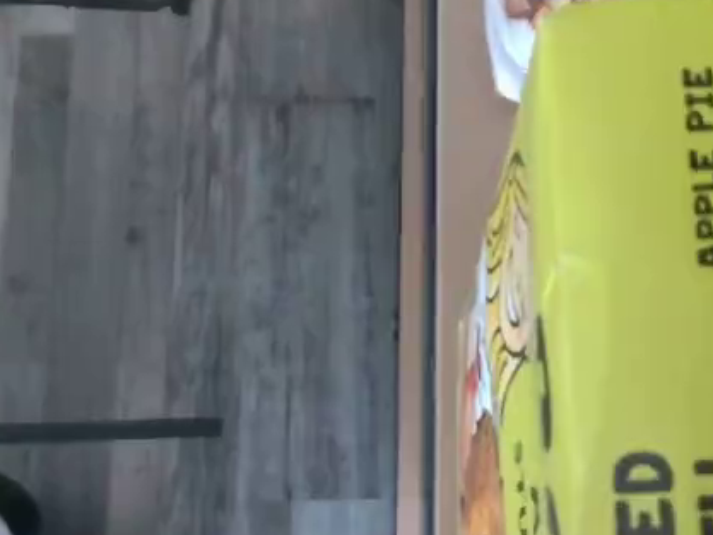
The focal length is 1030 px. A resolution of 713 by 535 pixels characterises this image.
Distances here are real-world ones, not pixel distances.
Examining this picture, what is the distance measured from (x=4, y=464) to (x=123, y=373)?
5.36 inches

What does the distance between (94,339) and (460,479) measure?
0.828 metres

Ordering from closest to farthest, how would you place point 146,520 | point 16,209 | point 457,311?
point 457,311, point 146,520, point 16,209

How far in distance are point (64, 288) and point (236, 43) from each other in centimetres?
31.5

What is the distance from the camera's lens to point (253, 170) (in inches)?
42.74

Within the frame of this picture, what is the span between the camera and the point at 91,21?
114.4 centimetres

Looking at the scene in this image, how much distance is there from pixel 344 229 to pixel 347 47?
0.680 ft

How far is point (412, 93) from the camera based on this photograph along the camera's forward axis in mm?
1044

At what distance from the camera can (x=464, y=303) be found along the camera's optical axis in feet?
0.952

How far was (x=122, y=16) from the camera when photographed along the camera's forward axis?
1.146 metres

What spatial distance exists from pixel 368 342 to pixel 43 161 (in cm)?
38.1

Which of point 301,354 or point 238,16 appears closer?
point 301,354

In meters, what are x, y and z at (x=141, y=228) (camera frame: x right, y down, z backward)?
(-0.216, -0.039, -1.068)

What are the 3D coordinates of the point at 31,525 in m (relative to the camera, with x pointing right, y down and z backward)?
(-0.273, 0.218, -0.886)

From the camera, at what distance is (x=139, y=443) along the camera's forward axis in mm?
999

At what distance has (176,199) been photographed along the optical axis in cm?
107.7

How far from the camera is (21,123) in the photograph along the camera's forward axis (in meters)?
1.109

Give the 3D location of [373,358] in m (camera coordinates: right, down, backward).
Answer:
(0.017, 0.090, -1.022)

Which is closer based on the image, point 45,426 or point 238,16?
point 45,426

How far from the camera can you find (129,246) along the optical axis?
41.83 inches

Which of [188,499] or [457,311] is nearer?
[457,311]

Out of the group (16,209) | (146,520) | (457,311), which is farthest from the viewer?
(16,209)

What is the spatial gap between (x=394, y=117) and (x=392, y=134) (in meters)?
0.020
